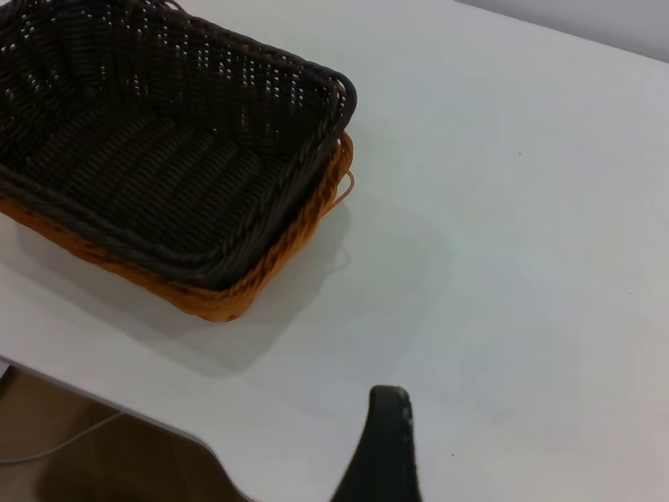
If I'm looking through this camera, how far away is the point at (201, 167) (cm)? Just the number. 52
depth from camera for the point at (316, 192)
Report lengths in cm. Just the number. 44
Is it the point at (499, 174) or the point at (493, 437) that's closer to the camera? point at (493, 437)
